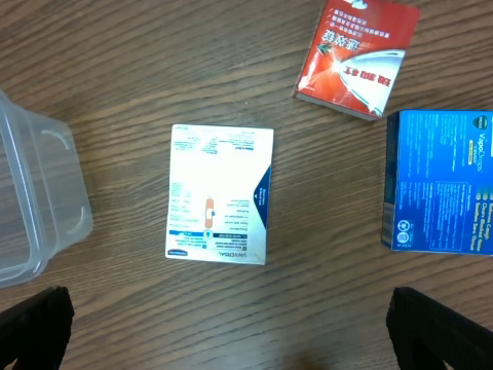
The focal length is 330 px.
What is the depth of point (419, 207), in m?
0.261
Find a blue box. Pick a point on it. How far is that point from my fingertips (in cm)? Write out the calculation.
Where the fingertips would meet: at (224, 306), depth ≈ 9.5 cm
Blue box: at (448, 144), depth ≈ 25.6 cm
Forward = object depth - fingertip depth = 25.6 - 9.5 = 16.1 cm
Right of the fingertips ≈ 17.3 cm
Down from the fingertips ≈ -6.5 cm
Total distance = sqrt(forward^2 + right^2 + down^2) = sqrt(16.1^2 + 17.3^2 + (-6.5)^2) = 24.5 cm
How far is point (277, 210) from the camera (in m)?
0.298
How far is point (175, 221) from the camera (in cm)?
26.7
